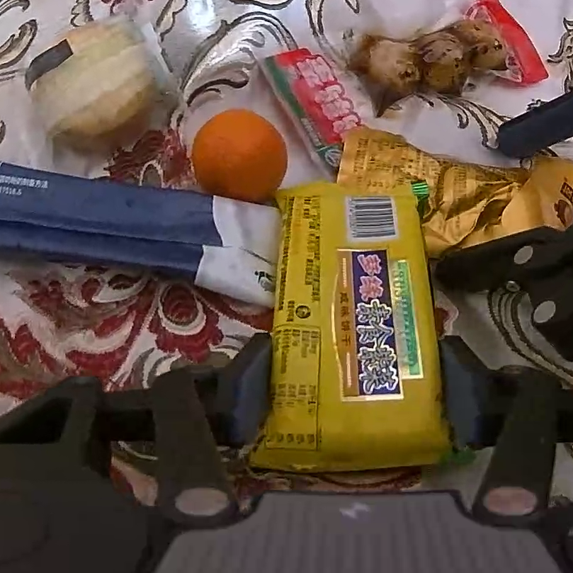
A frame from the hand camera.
From the viewpoint of someone standing in front of the camera but facing toward the lens, on which side, left or right, does the orange fruit seen at (x=236, y=149) sit relative to the yellow biscuit packet seen at (x=354, y=367)?
[A] right
[B] left
A
To touch the yellow biscuit packet seen at (x=354, y=367) and then the orange fruit seen at (x=236, y=149), should the gripper travel to the right or left?
[A] right
[B] left
B
Discarding the one that sits higher in the picture, which of the yellow biscuit packet seen at (x=354, y=367) or the orange fruit seen at (x=236, y=149) is kept?
[A] the yellow biscuit packet
[B] the orange fruit
A
